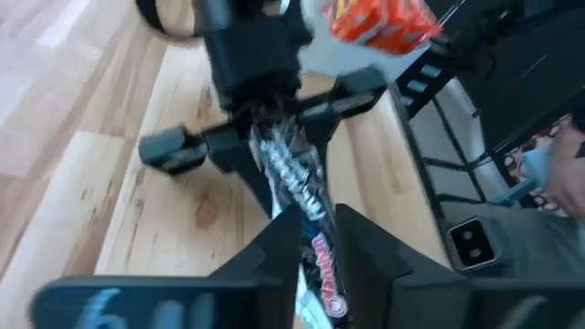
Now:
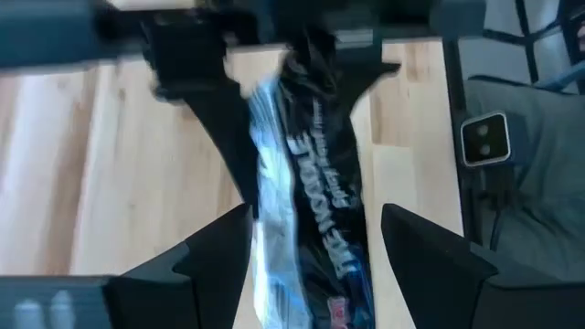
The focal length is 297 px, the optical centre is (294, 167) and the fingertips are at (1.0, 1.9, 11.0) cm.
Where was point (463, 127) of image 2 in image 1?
[450, 232]
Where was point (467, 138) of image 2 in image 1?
[456, 242]
